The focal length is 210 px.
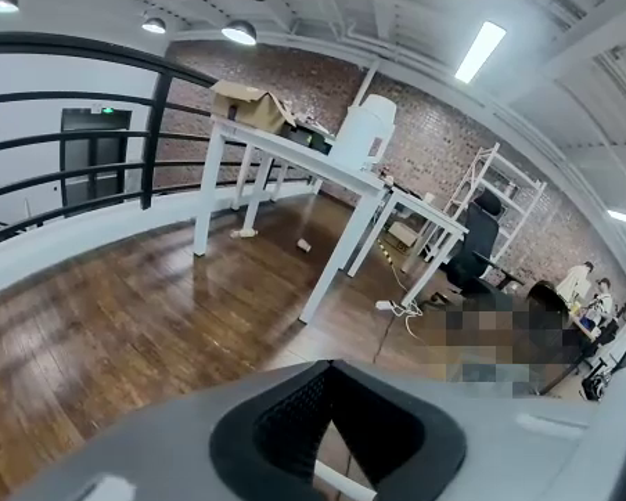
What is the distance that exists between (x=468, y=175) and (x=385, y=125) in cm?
318.3

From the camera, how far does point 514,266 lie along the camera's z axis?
2.983 m

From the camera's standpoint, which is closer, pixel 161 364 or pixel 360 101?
pixel 161 364

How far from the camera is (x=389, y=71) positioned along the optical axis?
276.0cm

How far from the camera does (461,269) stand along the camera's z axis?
1.431 m

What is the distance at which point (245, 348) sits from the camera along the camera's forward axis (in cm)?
80.4

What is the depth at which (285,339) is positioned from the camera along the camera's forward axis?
922 millimetres

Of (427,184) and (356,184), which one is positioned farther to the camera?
(427,184)

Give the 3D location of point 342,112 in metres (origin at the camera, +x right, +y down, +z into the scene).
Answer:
(0.492, -2.408, 3.273)

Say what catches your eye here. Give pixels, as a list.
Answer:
- black railing (32, 121)

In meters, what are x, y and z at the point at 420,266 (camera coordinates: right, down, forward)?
(1.438, 0.206, 2.599)

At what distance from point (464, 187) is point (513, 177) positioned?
82.6 centimetres

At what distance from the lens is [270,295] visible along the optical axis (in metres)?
1.137

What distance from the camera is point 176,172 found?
3681 millimetres

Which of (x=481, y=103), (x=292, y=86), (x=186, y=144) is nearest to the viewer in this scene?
(x=481, y=103)

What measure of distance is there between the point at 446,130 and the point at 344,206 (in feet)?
7.208

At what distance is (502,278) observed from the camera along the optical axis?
312.6cm

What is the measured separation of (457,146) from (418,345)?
3327mm
